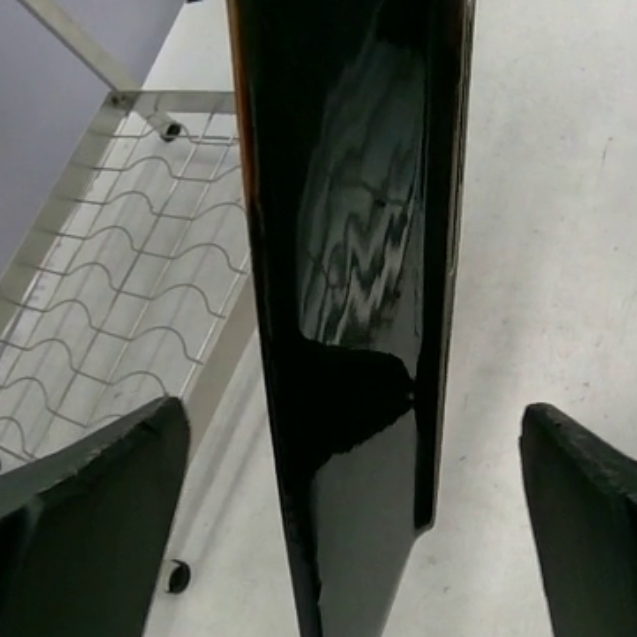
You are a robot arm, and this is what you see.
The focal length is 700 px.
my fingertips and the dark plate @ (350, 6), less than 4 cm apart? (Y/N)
N.

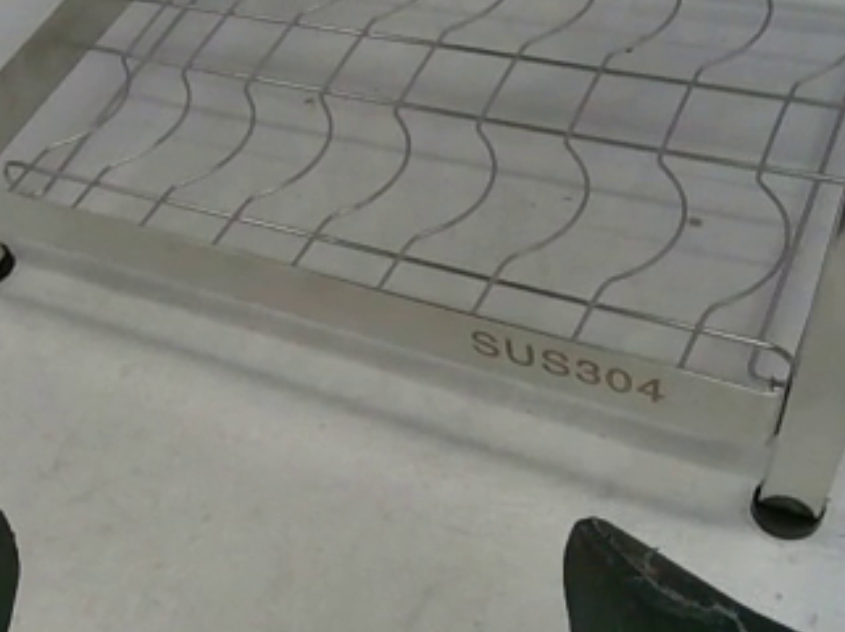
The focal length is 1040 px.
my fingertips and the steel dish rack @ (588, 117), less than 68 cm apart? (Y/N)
Y.

